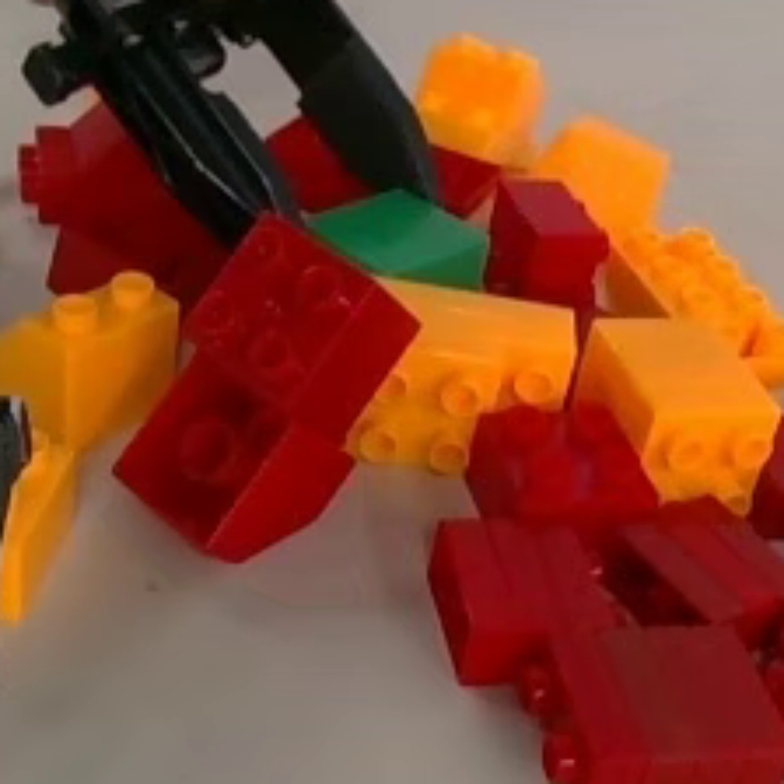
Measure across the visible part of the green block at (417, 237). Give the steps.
Physical size ≈ 4.2 cm
Edges: (312, 220), (485, 249)
Size in pixels = sqrt((485 - 312)^2 + (249 - 220)^2) = 175 px
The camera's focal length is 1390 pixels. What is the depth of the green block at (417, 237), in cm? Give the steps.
Depth = focal length * physical size / size in pixels = 1390 * 4.2 / 175 = 33.4 cm
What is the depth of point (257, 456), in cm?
26.9
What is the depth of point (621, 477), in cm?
28.5
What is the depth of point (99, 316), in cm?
28.8
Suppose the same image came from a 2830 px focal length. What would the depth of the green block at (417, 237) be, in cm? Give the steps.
Depth = focal length * physical size / size in pixels = 2830 * 4.2 / 175 = 67.9 cm
